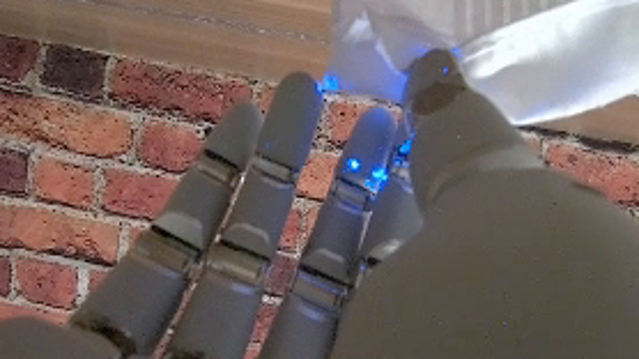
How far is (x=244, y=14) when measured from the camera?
1.387 ft

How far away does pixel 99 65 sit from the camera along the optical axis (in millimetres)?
720

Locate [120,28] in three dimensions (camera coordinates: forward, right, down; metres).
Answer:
(0.559, -0.205, -0.139)

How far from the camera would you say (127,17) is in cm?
50.3

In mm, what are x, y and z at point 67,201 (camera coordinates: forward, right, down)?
(721, -352, 31)

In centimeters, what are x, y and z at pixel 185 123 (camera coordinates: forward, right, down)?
(71.8, -18.3, -6.7)

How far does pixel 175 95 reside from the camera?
0.718 meters

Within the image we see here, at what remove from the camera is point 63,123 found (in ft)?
2.364

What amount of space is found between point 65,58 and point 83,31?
0.139 metres

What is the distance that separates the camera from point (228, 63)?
0.640 metres

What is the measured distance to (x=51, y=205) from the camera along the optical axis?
2.367 ft

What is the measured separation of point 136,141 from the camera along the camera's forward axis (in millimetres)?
720

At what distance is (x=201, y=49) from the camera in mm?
591
